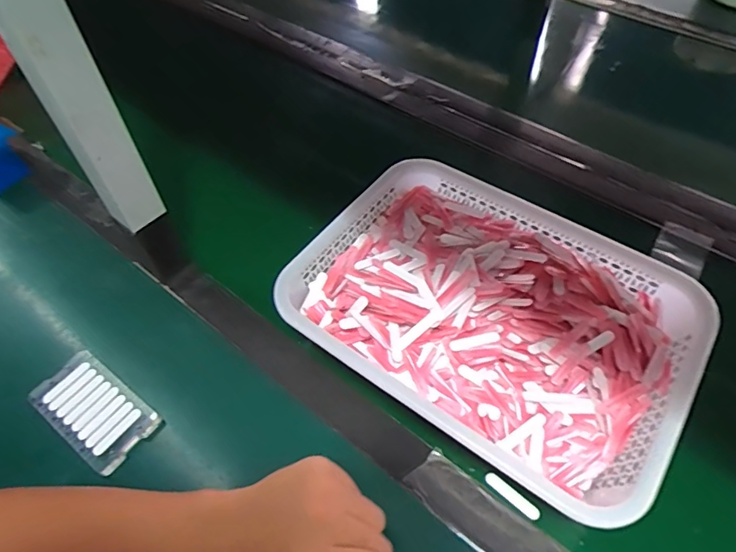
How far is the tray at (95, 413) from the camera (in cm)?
48.3
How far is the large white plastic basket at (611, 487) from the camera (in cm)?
49.7
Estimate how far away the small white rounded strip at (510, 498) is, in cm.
44.0
